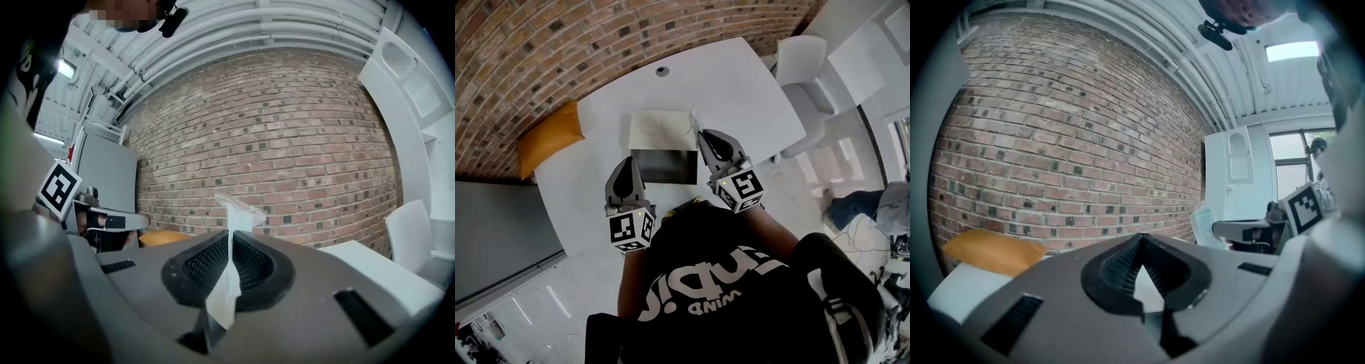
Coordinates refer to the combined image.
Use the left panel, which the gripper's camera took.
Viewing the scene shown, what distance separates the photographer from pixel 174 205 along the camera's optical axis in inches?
27.57

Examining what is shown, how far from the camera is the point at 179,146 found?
75.3 centimetres

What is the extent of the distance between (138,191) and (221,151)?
35.37 inches

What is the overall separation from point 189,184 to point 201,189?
10.6 centimetres

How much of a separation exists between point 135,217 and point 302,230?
0.657 metres

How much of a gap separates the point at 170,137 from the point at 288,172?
2.998 ft

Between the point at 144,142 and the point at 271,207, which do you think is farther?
the point at 144,142

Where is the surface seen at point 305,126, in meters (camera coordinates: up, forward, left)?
(0.310, 0.522, -0.452)

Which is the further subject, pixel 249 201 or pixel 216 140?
pixel 216 140

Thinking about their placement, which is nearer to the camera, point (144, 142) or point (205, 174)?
point (205, 174)

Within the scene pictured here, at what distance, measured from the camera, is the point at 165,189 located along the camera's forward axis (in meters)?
0.743

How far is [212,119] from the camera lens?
2.302 ft

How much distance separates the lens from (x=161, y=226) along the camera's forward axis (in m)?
0.719

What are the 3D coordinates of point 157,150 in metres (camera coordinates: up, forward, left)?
(0.255, 0.830, 0.645)

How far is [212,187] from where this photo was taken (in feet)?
2.084

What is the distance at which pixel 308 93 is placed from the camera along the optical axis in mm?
529

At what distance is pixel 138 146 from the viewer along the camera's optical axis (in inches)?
37.39
